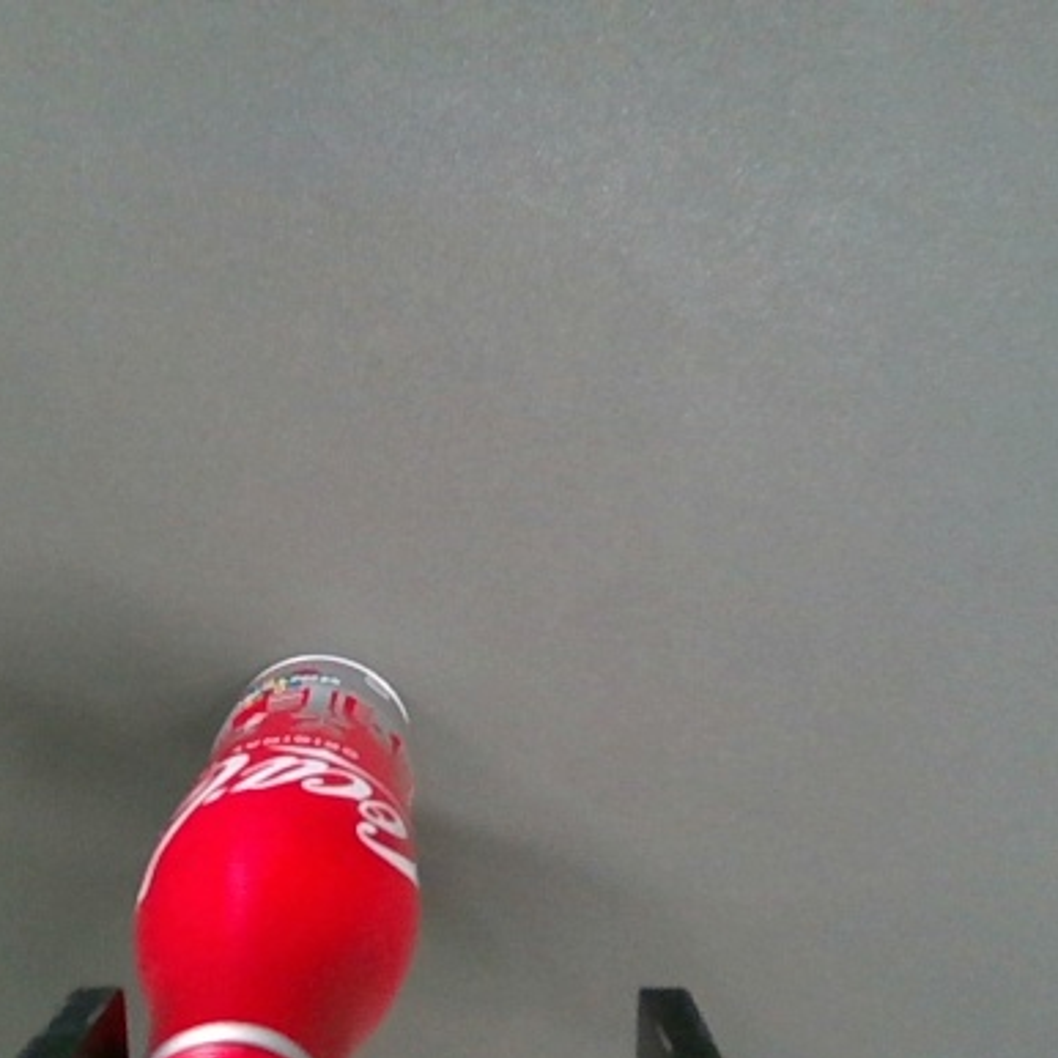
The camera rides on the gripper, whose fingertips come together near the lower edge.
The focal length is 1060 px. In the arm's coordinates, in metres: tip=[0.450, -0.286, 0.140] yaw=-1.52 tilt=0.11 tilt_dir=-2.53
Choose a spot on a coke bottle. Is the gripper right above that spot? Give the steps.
Coke bottle: at (278, 911)
Going straight down, the gripper lands at: (368, 1022)
Gap right in the image ≈ -0.012 m
Gap up in the image ≈ 0.018 m
Image right, in the arm's axes = (cos(yaw), sin(yaw)) = (cos(-1.52), sin(-1.52)) = (0.051, -0.999)
Image up, in the arm's axes = (-sin(yaw), cos(yaw)) = (0.999, 0.051)
Move = gap right * image right + gap up * image up = -0.012 * (0.051, -0.999) + 0.018 * (0.999, 0.051) = (0.017, 0.013) m
New position = tip + move = (0.450, -0.286) + (0.017, 0.013) = (0.467, -0.273) m
Length of the move = sqrt(0.017^2 + 0.013^2) = 0.021 m
Lined up (within 0.02 m)? 0.021 >= 0.02, so no
